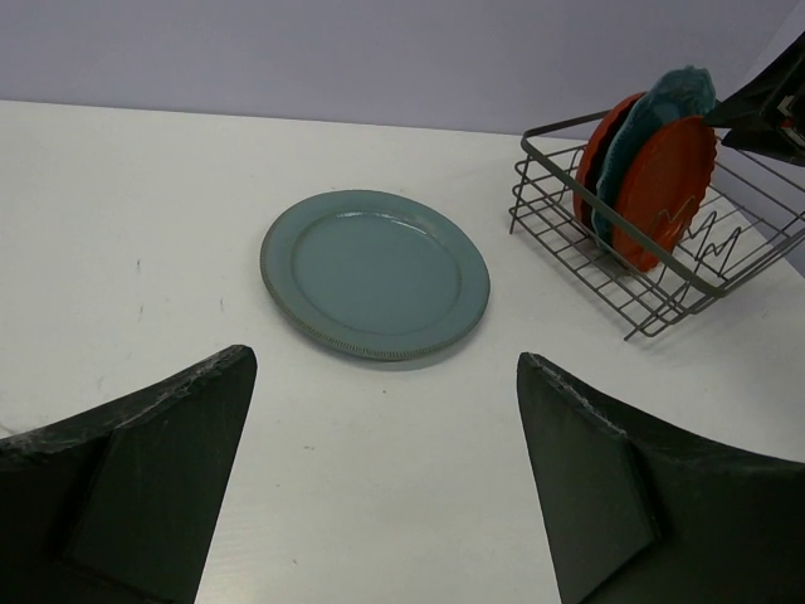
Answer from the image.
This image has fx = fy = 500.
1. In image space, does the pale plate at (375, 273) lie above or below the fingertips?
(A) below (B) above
B
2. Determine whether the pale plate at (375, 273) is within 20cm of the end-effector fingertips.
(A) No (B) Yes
A
